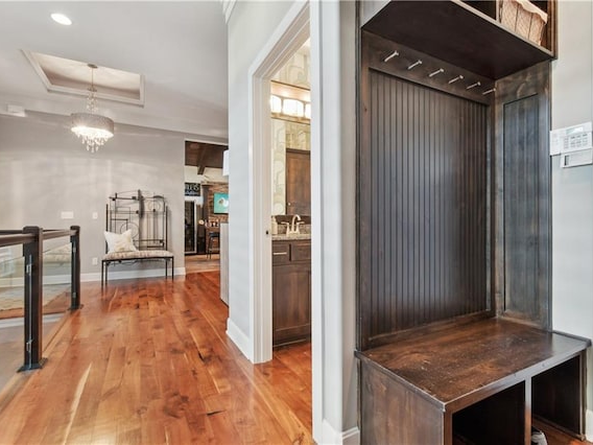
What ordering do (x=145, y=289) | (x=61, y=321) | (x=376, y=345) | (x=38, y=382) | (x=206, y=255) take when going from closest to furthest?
(x=376, y=345), (x=38, y=382), (x=61, y=321), (x=145, y=289), (x=206, y=255)

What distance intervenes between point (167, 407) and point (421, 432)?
132 cm

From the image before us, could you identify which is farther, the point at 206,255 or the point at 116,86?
the point at 206,255

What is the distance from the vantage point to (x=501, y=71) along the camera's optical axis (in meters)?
1.70

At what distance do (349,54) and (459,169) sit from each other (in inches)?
35.6

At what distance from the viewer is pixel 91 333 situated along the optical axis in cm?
274

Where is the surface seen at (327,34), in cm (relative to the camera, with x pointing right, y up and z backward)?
(14, 85, -136)

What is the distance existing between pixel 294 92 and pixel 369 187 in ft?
7.05

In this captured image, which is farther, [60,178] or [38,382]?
[60,178]

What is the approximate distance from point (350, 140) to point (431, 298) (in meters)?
0.94

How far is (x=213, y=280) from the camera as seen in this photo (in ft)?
17.4

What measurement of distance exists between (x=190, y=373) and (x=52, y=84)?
4.76 meters

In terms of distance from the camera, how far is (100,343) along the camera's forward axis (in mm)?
2527

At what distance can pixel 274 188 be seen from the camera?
3075mm

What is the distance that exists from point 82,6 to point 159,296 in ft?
10.8

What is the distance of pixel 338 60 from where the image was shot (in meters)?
1.30

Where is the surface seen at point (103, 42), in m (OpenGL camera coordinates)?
(-2.05, 1.91, -3.20)

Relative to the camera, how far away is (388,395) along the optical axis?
3.84 ft

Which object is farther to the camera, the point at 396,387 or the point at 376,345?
the point at 376,345

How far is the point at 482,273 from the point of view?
70.5 inches

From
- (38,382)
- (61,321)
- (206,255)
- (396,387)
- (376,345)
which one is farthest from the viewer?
(206,255)

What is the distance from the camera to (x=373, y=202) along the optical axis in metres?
1.40

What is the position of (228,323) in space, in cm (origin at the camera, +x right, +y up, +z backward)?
(-63, -92, -275)
